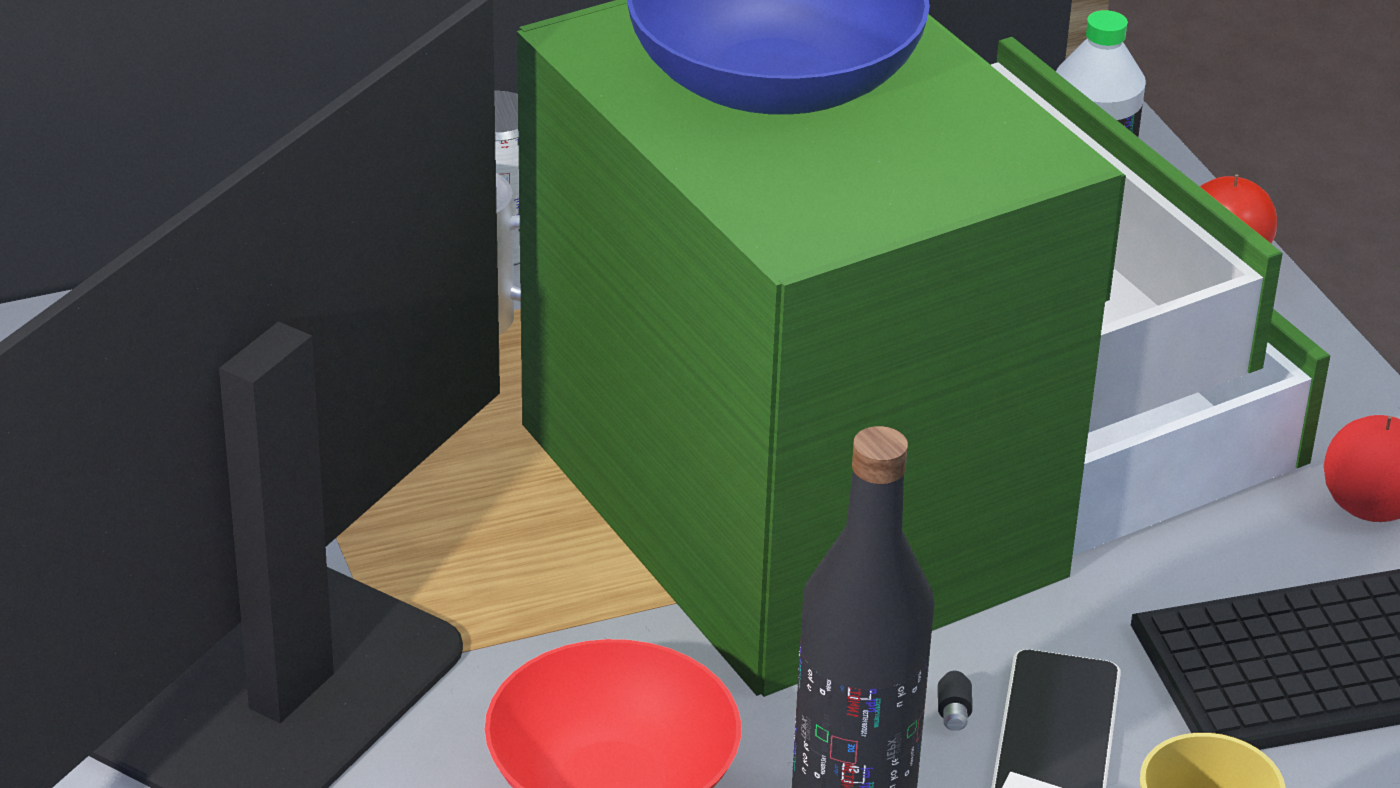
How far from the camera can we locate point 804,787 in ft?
6.115

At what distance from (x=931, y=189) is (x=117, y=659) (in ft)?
1.835

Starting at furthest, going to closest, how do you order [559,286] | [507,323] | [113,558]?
[507,323]
[559,286]
[113,558]

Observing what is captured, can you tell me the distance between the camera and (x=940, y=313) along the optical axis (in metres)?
1.886

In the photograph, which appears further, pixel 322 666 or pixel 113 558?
pixel 322 666

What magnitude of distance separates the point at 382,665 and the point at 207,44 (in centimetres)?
61.9

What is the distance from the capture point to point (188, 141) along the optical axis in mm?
2441

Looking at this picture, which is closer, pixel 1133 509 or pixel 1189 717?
pixel 1189 717

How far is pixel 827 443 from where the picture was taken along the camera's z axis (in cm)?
189.7

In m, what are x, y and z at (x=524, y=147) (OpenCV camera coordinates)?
(-0.116, -0.163, 2.065)

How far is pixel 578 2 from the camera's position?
2.502 m

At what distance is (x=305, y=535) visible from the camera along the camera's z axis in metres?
1.902

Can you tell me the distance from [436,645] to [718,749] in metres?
0.212

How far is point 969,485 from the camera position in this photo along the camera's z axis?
199.1cm

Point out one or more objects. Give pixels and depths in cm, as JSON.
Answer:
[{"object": "bottle", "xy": [865, 638], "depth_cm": 176.9}]

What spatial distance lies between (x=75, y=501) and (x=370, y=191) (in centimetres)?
27.9

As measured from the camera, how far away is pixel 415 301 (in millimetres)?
1972

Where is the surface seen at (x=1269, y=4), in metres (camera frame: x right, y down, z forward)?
(0.824, -0.564, 4.508)
